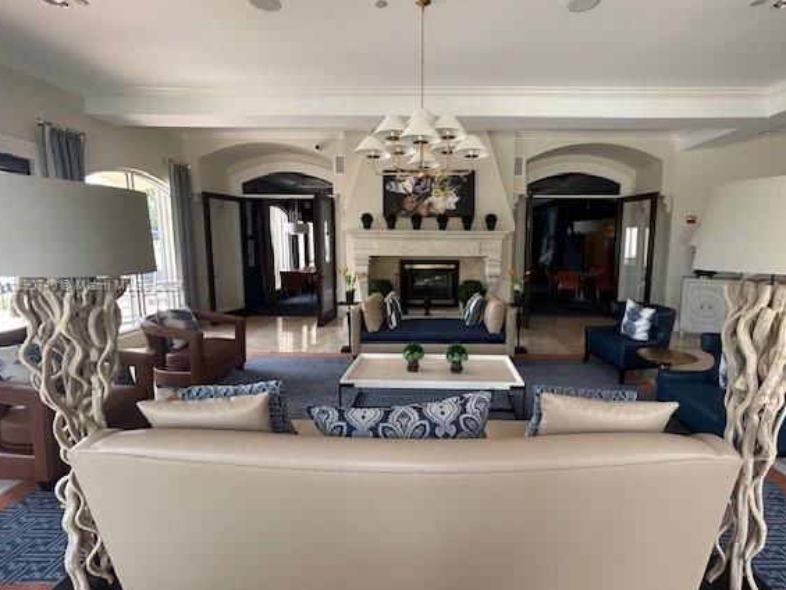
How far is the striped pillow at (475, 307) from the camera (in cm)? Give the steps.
Edge pixels: (479, 292), (469, 326)
Actual span ≈ 43.8 cm
Span in pixels = sqrt((479 - 469)^2 + (326 - 292)^2) = 35 px
Focal length ≈ 390 px
Depth = focal length * actual span / span in pixels = 390 * 43.8 / 35 = 488.1 cm
